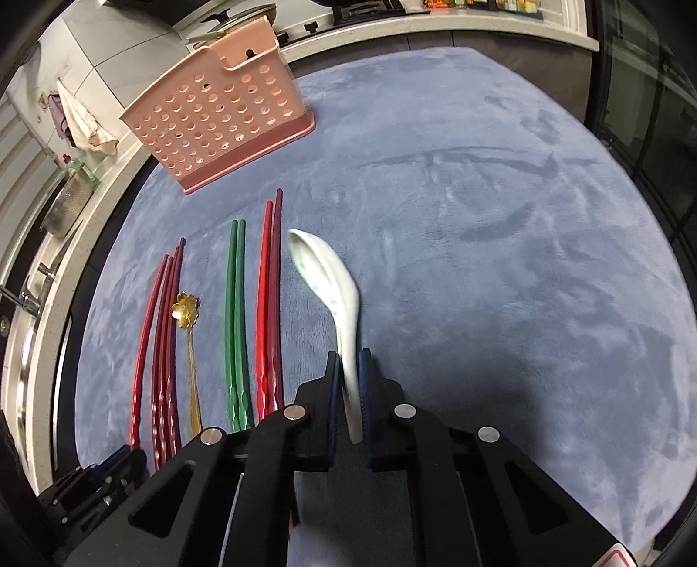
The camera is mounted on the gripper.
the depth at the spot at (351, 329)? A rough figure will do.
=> 13 centimetres
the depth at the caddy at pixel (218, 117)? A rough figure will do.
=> 21 centimetres
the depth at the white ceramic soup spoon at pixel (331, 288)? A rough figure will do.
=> 15 centimetres
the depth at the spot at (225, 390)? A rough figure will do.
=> 15 centimetres
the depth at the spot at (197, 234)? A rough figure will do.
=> 23 centimetres
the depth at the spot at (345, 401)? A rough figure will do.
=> 12 centimetres
